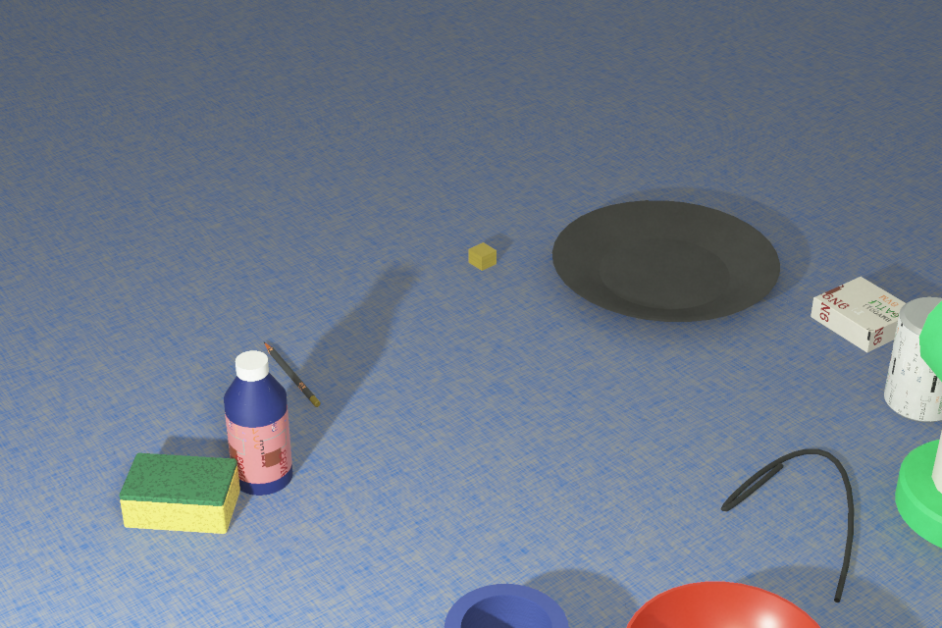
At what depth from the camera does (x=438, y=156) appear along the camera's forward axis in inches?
81.15

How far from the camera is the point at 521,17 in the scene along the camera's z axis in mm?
2431

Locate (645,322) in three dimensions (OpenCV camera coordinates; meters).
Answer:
(0.194, 0.009, 1.746)

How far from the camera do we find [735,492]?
150.1cm

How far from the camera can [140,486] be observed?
1454 millimetres

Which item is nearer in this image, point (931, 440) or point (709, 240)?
point (931, 440)

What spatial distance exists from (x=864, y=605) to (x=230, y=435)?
60.0 centimetres

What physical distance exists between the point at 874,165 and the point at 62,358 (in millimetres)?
1058

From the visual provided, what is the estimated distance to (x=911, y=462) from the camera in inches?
58.74

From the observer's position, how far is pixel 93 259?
1852mm

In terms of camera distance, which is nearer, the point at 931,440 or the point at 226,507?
the point at 226,507

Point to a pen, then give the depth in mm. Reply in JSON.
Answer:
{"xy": [292, 376], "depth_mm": 1651}

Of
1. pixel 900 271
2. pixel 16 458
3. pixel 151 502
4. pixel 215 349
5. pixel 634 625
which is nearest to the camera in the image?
pixel 634 625

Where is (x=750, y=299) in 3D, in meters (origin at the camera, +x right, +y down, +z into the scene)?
(0.311, -0.016, 1.747)

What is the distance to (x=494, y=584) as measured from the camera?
1.406m

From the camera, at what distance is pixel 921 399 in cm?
157.9

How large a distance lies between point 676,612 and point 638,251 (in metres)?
0.623

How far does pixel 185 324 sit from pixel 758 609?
28.99 inches
